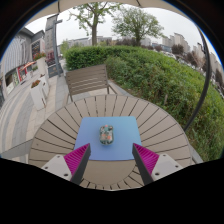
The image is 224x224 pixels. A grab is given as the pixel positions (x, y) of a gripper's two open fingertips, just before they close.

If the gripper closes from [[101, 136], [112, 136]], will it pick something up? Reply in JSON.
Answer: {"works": false, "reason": "too_narrow"}

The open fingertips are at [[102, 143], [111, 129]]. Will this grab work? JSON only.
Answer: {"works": false, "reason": "too_narrow"}

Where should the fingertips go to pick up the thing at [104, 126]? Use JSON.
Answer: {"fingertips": [[97, 136], [116, 135]]}

